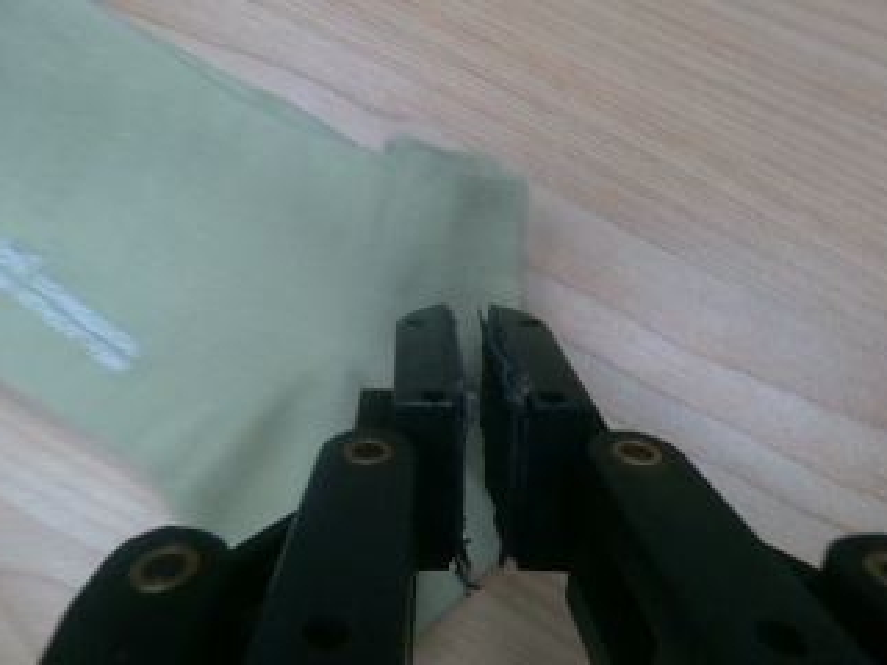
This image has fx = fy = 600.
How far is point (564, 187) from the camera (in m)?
0.141
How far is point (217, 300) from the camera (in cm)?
11.1
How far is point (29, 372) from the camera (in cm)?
12.8
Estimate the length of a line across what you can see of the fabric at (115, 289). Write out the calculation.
Real span ≈ 8.8 cm
Opposite edges: (66, 418), (202, 66)
Apparent span = √((202 - 66)² + (418 - 66)²) = 377 px
